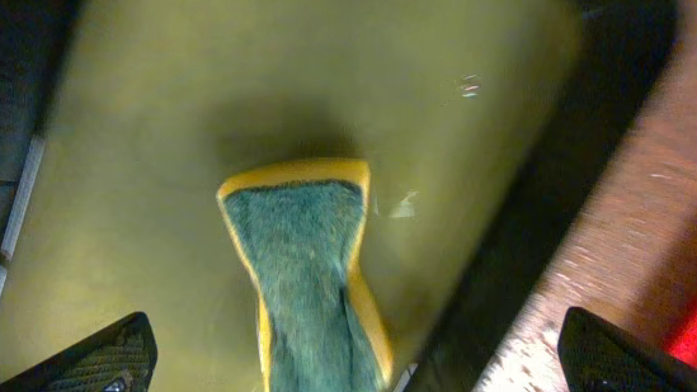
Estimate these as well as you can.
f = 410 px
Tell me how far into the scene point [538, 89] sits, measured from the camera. around 16.1 cm
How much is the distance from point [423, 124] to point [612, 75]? around 6.8 cm
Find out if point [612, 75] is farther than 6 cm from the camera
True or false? true
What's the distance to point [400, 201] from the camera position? around 17.0 cm
